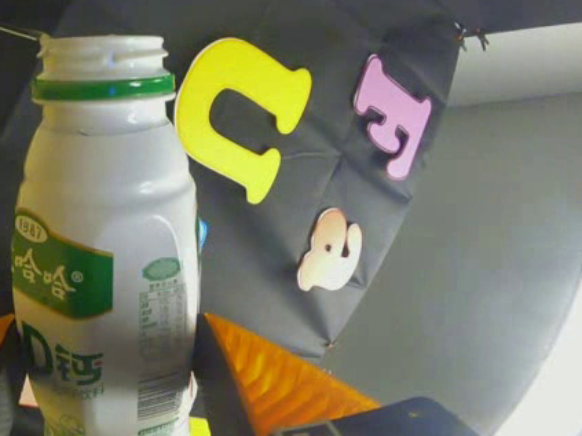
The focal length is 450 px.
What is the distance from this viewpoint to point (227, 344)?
0.427 ft

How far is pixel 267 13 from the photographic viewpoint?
3.152ft

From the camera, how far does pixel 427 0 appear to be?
1.343 metres

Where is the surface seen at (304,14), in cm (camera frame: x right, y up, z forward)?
(6.8, 56.9, 103.7)

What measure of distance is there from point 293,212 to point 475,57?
144.6cm

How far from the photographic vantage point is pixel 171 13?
0.805m

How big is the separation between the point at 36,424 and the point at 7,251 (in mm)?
493

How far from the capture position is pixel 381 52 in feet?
4.107

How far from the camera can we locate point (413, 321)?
199.6cm

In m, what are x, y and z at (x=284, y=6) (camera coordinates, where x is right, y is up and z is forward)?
(0.017, 0.574, 0.990)

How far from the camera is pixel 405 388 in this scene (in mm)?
1836

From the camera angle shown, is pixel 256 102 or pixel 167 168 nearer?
pixel 167 168

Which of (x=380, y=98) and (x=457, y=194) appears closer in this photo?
(x=380, y=98)

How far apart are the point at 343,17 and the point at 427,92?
46.0cm

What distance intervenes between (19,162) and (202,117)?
389mm

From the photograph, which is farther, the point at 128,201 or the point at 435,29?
the point at 435,29

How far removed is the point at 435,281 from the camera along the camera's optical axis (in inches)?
80.98

